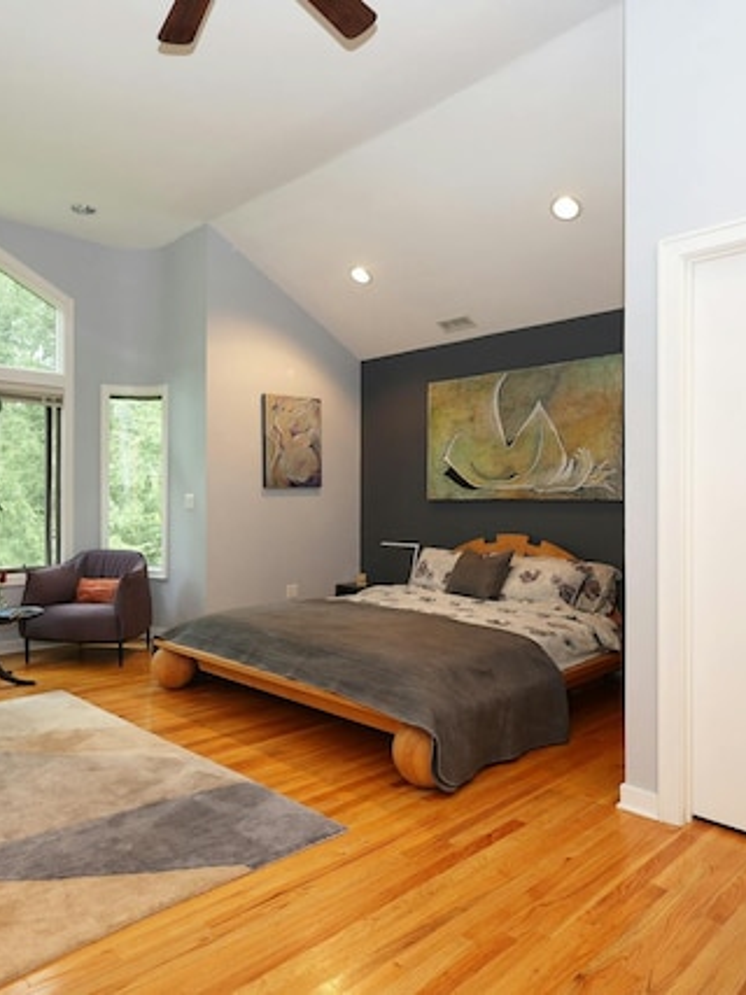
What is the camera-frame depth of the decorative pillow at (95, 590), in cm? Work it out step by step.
Edges: (75, 590), (117, 590)
True size across the line of sight ≈ 32.2 cm
Apparent size = 117 − 75 = 42 px
Focal length ≈ 710 px
Depth = focal length × true size ÷ apparent size = 710 × 32.2 ÷ 42 = 544.3 cm
